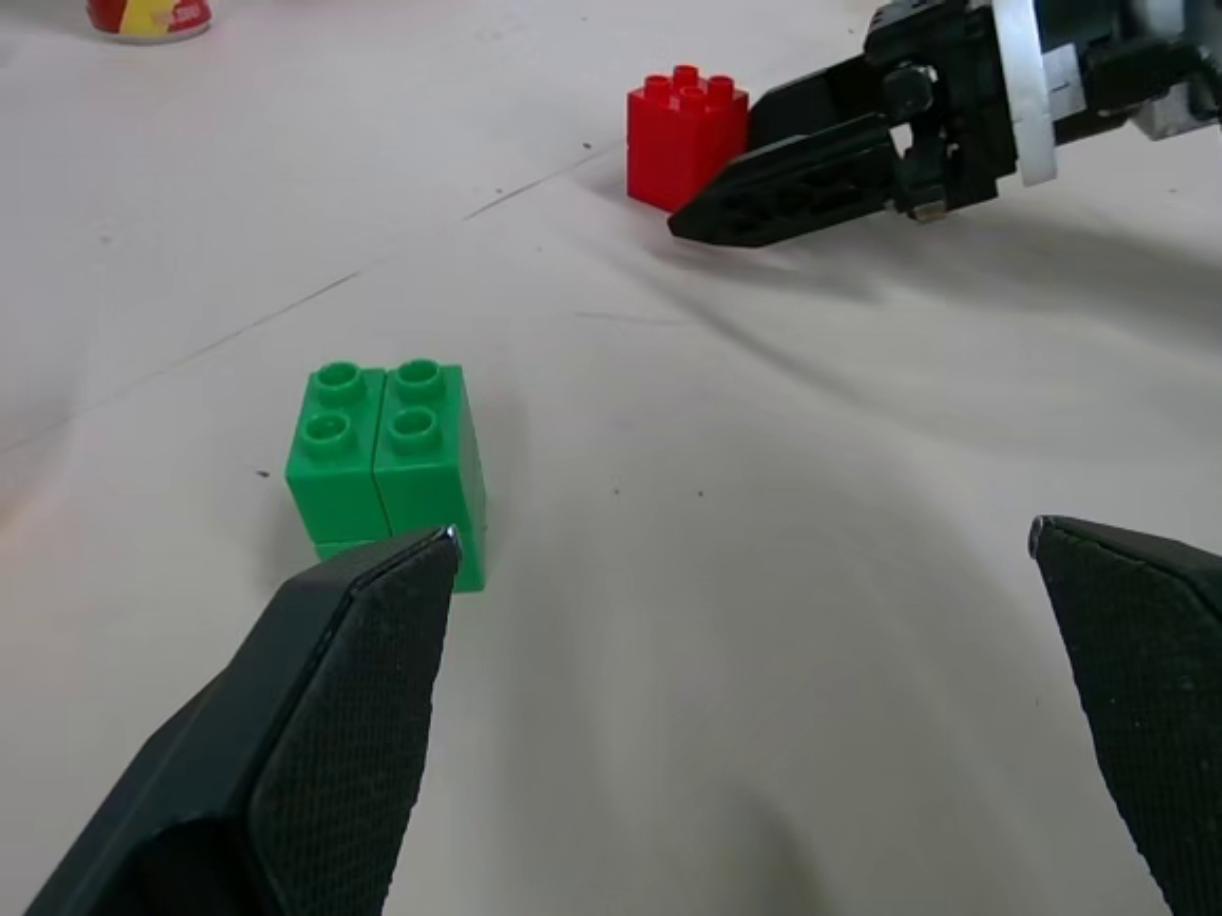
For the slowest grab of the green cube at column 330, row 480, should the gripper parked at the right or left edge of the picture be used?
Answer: right
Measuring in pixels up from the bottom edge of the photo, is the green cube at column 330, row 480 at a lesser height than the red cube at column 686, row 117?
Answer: yes
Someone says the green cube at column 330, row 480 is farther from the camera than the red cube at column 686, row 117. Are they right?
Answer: no
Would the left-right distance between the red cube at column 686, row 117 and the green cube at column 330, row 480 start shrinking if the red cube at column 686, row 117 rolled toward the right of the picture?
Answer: no
